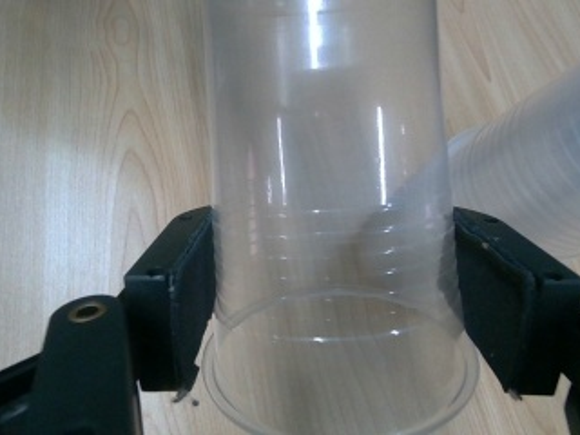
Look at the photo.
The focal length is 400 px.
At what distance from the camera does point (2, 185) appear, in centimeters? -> 21.9 centimeters, roughly.
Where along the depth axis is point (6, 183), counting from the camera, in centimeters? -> About 22.0 centimeters.
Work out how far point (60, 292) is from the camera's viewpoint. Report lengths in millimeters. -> That's 206 millimeters.
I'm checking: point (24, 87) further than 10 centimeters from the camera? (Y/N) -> Y
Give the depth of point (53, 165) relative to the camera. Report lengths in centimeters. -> I'd estimate 22.8 centimeters.
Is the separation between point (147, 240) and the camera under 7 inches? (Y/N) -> N
